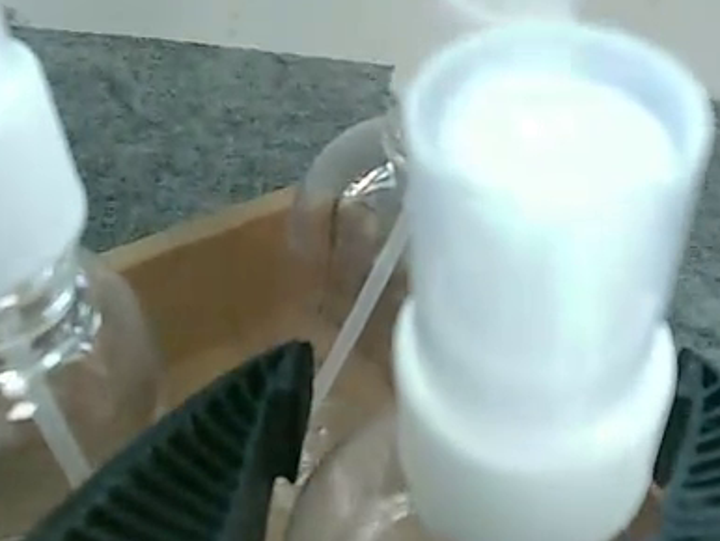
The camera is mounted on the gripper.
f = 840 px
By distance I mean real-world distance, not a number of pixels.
Straight-line distance, point (8, 109) to point (241, 525)? ~0.050 m
Find the real distance, not the image one, between point (692, 387) and point (10, 226). ~0.089 m
From where this photo was taken, how far away is point (692, 387)? ~0.116 m
How far is point (157, 83) located from point (711, 459)? ~0.225 m
Which is the closer of the two, point (8, 109) or point (711, 459)? point (8, 109)
Need depth of point (10, 226) from the camera. ~0.075 m
Point (101, 53) is how far from the camera? ~0.284 m
What's the depth to point (157, 83)? ~0.280 m
